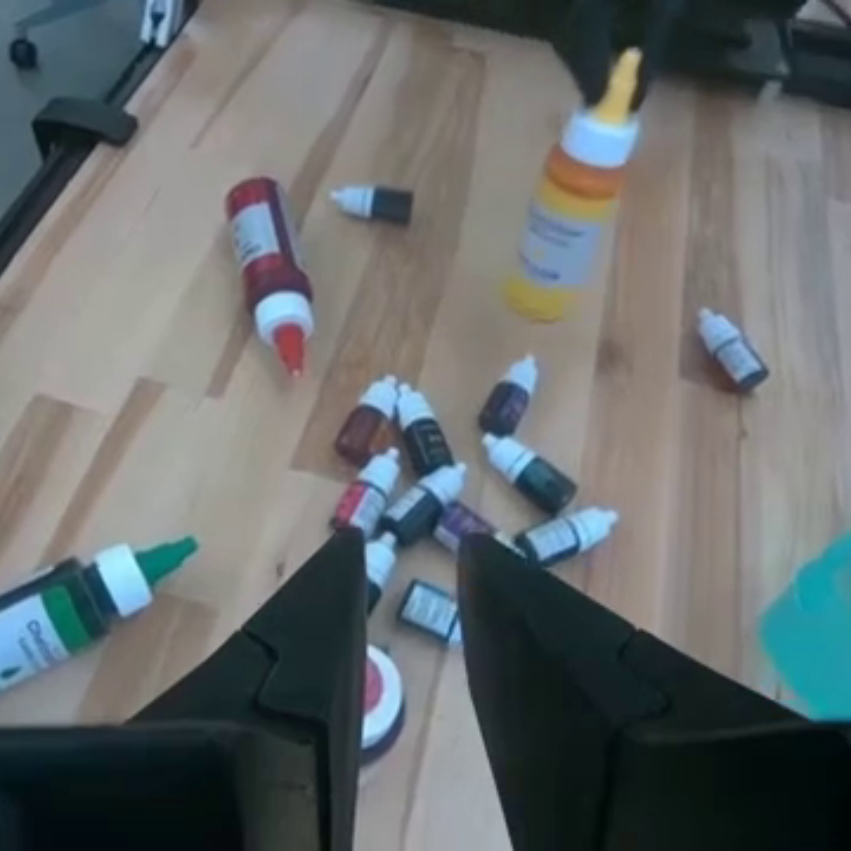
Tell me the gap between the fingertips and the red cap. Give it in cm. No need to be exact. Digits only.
28
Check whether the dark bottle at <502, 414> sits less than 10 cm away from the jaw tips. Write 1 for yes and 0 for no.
0
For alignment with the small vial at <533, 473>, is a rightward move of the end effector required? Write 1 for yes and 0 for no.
1
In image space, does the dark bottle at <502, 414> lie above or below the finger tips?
above
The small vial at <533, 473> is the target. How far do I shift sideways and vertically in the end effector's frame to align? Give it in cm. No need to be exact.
right: 8 and down: 9
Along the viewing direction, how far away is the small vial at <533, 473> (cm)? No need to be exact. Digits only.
35
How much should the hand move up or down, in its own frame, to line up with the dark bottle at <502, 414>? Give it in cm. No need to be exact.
down: 7
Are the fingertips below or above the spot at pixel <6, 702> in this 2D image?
above
